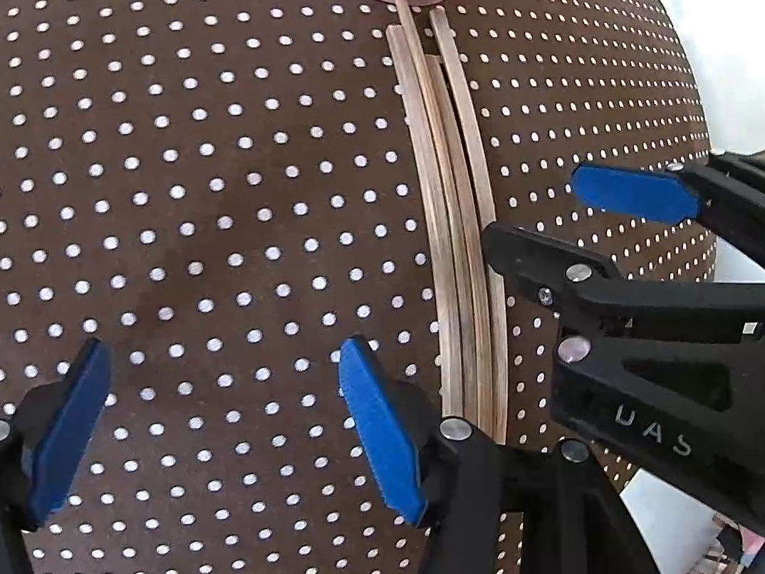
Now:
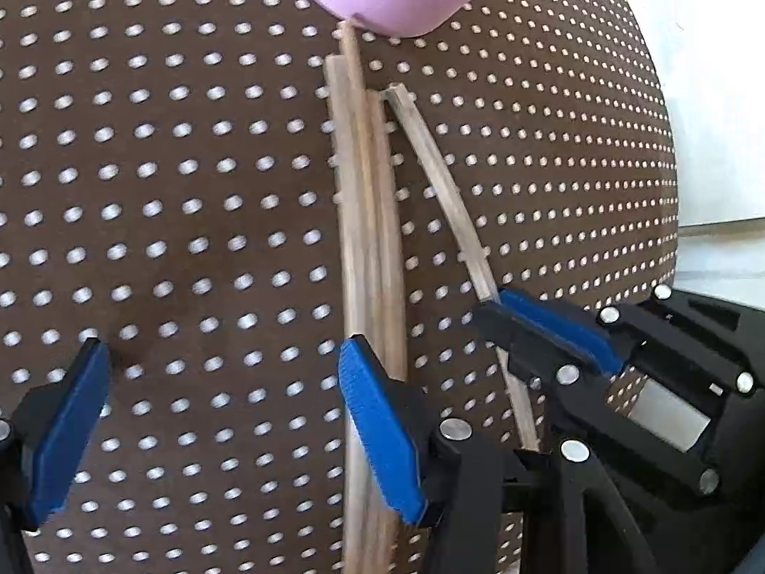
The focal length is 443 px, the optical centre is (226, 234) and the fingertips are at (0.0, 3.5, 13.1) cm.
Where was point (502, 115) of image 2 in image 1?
[527, 67]
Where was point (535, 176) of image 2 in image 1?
[568, 122]
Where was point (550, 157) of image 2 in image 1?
[579, 102]
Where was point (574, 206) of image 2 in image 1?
[609, 147]
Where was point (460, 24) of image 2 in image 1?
out of view
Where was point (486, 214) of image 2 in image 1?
[527, 160]
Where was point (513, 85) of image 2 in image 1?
[533, 38]
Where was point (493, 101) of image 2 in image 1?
[516, 55]
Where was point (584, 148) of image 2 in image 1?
[610, 91]
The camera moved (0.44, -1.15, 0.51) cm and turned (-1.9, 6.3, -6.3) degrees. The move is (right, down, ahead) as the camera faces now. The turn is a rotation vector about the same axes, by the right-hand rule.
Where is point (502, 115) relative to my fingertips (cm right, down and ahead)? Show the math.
In image 1: (527, 67)
Lens distortion: too large to triangulate
Depth: about 14.3 cm
Right of the camera: about 10.7 cm
Down from the camera: about -4.6 cm
Offset = (right, down, depth) - fingertips = (10.7, -4.6, 14.3) - (0.0, 3.5, 13.1) = (10.7, -8.1, 1.2) cm
If I closed now, would that point be between the fingertips? no
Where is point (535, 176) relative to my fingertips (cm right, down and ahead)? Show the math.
In image 1: (568, 122)
Lens distortion: too large to triangulate
Depth: about 14.4 cm
Right of the camera: about 12.4 cm
Down from the camera: about -2.3 cm
Offset = (right, down, depth) - fingertips = (12.4, -2.3, 14.4) - (0.0, 3.5, 13.1) = (12.4, -5.8, 1.3) cm
If I closed now, would that point be between the fingertips? no
